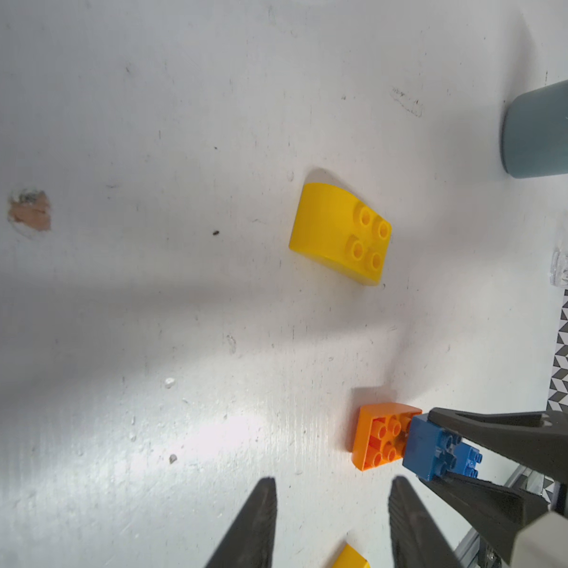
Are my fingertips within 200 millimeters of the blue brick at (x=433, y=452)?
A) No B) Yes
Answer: B)
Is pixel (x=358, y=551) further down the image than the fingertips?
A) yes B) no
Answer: A)
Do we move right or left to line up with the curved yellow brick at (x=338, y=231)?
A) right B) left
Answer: A)
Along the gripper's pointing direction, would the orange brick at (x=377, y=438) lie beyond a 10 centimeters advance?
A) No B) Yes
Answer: A)
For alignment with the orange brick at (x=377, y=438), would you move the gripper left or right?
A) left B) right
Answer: B)
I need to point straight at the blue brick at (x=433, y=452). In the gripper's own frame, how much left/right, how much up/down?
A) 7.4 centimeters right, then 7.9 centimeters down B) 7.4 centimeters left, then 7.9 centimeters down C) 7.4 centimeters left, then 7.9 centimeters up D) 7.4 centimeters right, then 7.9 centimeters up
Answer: A)
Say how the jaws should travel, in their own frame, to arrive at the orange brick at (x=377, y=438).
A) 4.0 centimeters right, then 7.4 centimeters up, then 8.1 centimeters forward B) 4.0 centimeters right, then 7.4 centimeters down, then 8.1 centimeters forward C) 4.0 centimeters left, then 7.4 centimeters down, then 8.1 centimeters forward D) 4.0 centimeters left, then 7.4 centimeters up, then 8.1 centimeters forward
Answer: B)
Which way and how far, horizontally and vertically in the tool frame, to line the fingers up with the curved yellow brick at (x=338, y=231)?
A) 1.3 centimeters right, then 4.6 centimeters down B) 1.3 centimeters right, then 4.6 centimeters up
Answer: B)
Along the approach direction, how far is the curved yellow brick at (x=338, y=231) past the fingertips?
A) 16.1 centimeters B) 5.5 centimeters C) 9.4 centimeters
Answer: C)
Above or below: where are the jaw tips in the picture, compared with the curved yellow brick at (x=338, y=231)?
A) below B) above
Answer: A)
